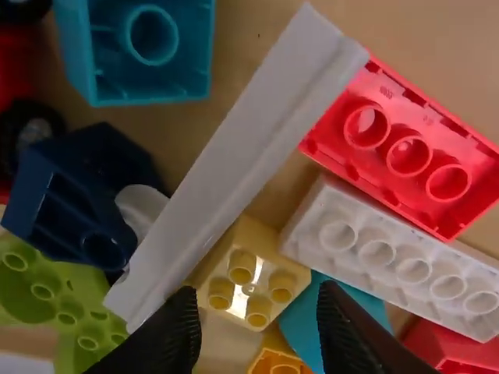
**Question:** Which side of the pale yellow brick @ column 269, row 284, right or left in the image, would need padding to protect it from a sideways knock against the long white brick @ column 374, row 252?
**Answer:** right

**Question:** Nudging the long white brick @ column 374, row 252 so it sits nearer the image's vertical centre line means moving it which way, left or right?
**Answer:** left

**Question:** Cropping slivers off the image's lower edge, which object is lost sooner, the pale yellow brick @ column 269, row 284 or the red brick @ column 409, row 152?
**Answer:** the pale yellow brick

**Question:** To reach the red brick @ column 409, row 152 starting at the pale yellow brick @ column 269, row 284, which would be the wrong way to move in the image, right or left?
**Answer:** left

**Question:** From the camera's perspective, should a hand pushing the red brick @ column 409, row 152 sideways toward the gripper start on its right or left side?
**Answer:** right

